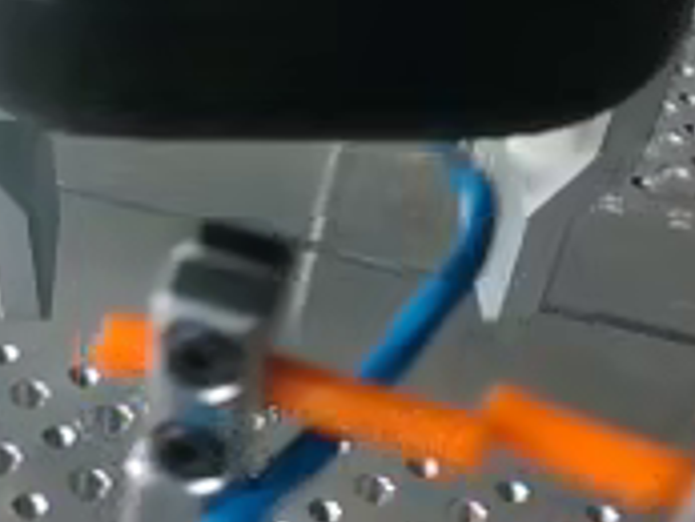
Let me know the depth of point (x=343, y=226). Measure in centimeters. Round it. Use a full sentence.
The distance from the camera to point (x=343, y=226) is 35cm.
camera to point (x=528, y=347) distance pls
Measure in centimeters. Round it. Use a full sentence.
The z-distance from the camera to point (x=528, y=347) is 32cm.
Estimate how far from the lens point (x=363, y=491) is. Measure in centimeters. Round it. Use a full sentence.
The z-distance from the camera to point (x=363, y=491) is 28cm.
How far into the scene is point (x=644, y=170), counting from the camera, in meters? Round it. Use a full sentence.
The range from the camera to point (x=644, y=170) is 0.40m.
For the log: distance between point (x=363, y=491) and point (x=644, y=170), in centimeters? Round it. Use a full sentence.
A string stretched from point (x=363, y=491) to point (x=644, y=170) would measure 17cm.
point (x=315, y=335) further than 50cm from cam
no
